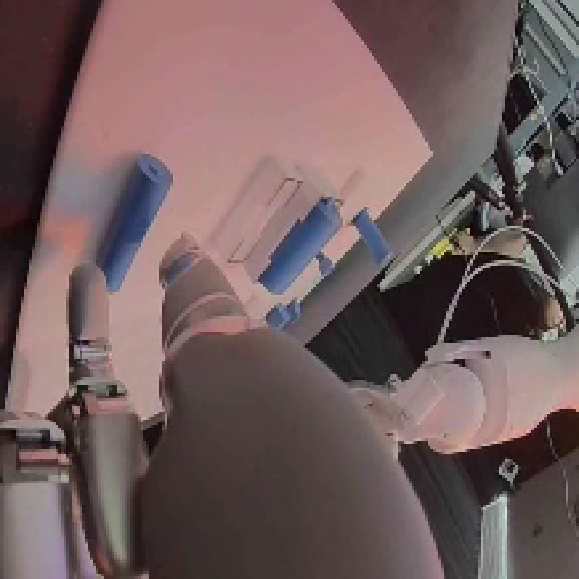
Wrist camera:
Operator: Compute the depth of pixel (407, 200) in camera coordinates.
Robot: 48.6cm
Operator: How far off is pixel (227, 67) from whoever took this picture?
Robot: 12.2cm
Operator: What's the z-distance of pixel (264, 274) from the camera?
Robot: 23.6cm
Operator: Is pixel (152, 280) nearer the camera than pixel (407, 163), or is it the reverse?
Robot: pixel (152, 280)
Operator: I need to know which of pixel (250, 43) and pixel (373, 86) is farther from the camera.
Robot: pixel (373, 86)
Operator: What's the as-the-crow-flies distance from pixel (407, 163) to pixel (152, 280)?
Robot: 27.2cm
